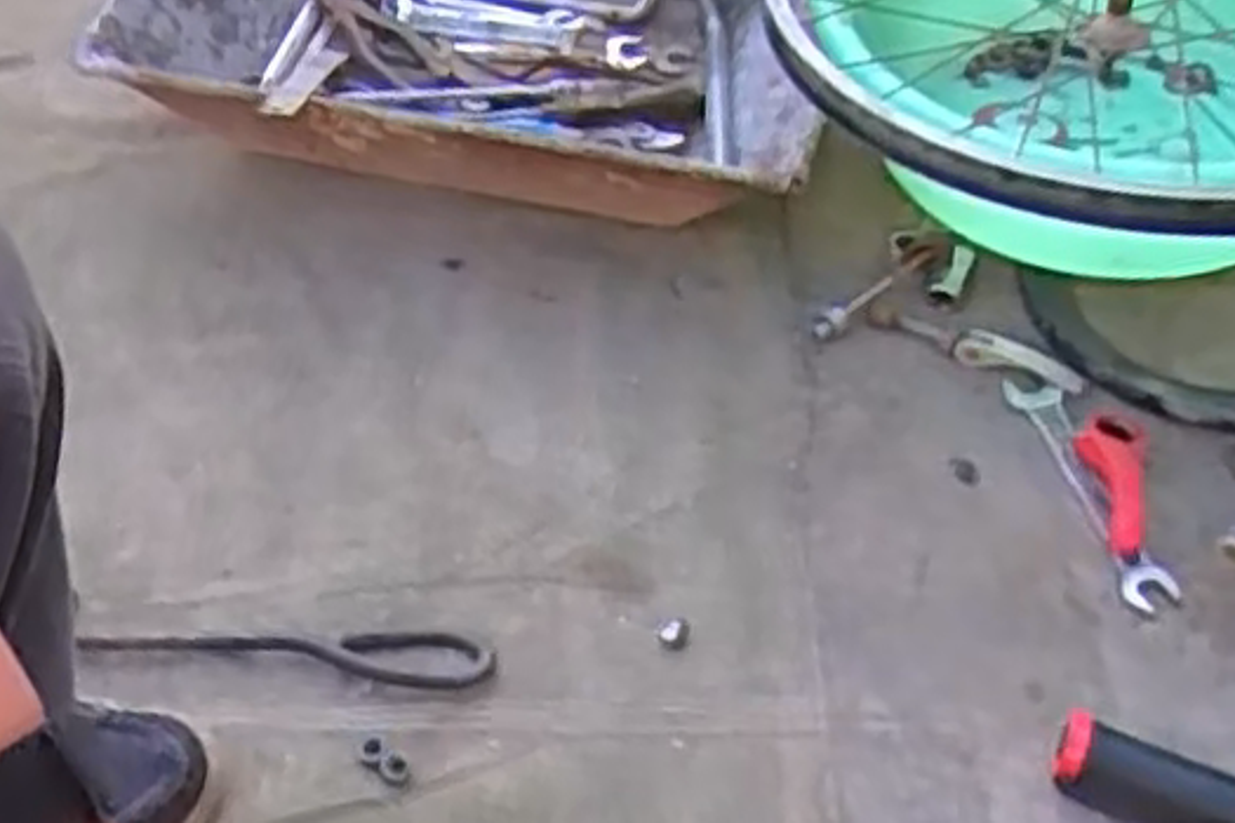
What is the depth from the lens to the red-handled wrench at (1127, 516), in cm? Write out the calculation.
Edges: (1092, 415), (1154, 616)
True span across the view ~ 11.1 cm
Apparent span = sqrt((1154 - 1092)**2 + (616 - 415)**2) = 210 px
Focal length ~ 1470 px
Distance = focal length * true span / apparent span = 1470 * 11.1 / 210 = 77.7 cm
